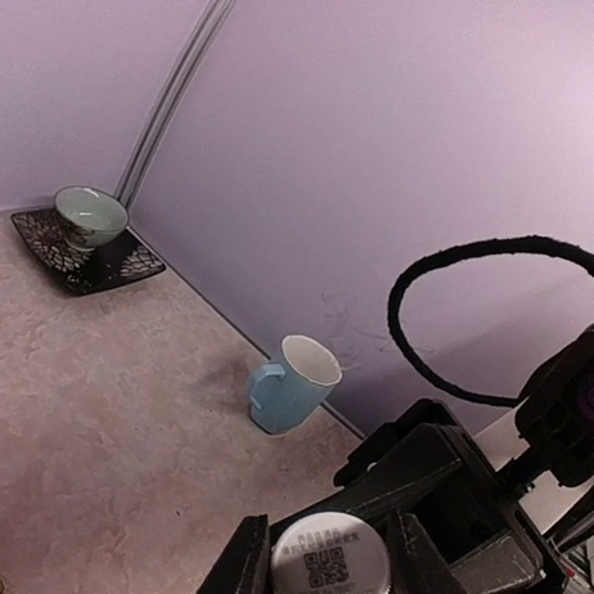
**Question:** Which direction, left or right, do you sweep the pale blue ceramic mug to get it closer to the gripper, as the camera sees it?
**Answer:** Right.

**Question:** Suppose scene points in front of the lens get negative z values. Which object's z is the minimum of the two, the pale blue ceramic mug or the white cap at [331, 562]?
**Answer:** The pale blue ceramic mug.

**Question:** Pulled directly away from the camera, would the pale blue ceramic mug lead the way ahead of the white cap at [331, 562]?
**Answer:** Yes.

